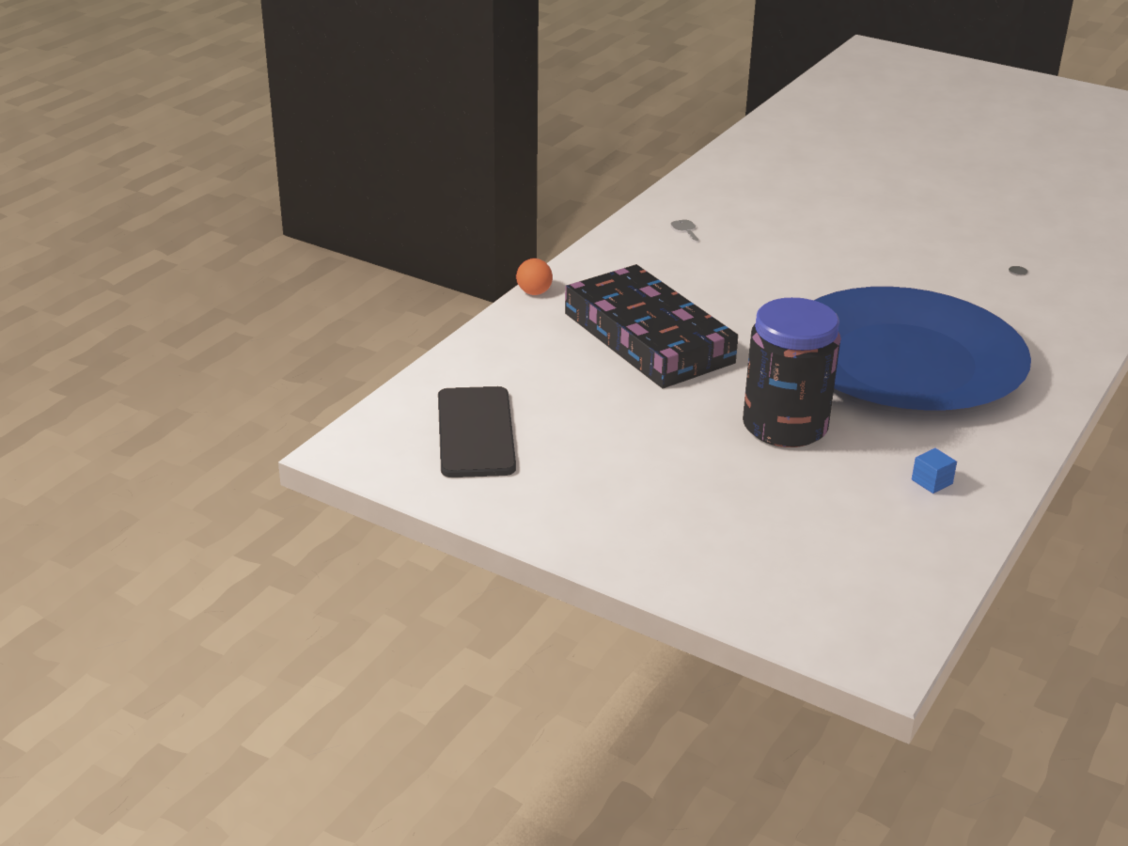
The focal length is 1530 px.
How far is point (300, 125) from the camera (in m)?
2.958
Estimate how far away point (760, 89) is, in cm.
339.5
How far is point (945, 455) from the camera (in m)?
1.395
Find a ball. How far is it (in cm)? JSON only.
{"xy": [534, 276], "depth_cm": 166.1}
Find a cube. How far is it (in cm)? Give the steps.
Location: (933, 470)
Edges: (914, 458), (952, 481)
Apparent size = √((952 - 914)² + (481 - 458)²) = 44 px
Real size ≈ 4.0 cm
Depth = focal length × real size / apparent size = 1530 × 4.0 / 44 = 139.1 cm
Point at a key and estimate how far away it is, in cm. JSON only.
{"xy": [684, 228], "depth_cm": 182.2}
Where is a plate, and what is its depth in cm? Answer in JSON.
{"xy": [924, 349], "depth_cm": 159.7}
